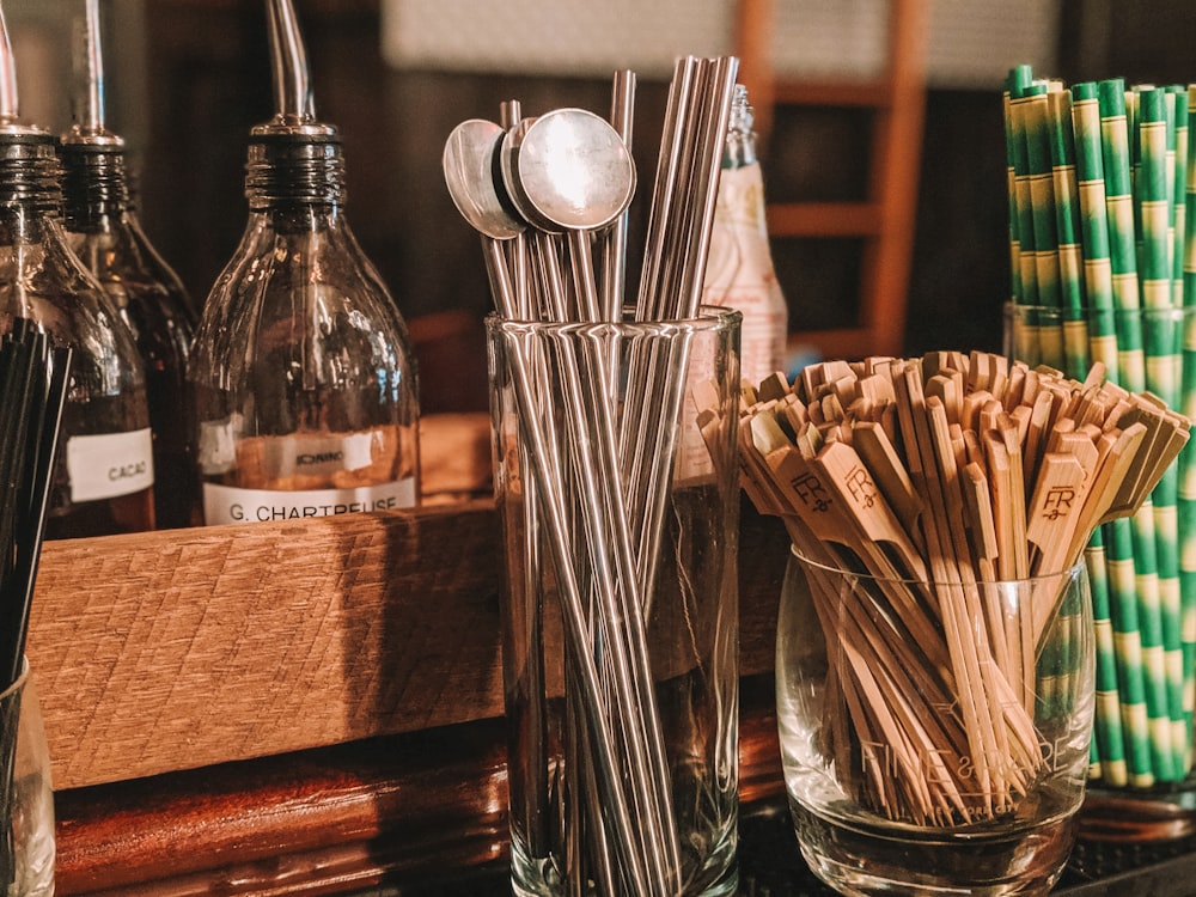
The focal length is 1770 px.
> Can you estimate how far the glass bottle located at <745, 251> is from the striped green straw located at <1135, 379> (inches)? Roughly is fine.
5 in
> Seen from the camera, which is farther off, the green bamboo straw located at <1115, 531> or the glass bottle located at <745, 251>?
the glass bottle
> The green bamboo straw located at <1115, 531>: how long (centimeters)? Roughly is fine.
19 cm
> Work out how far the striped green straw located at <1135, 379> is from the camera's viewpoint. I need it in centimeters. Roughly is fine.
48 cm
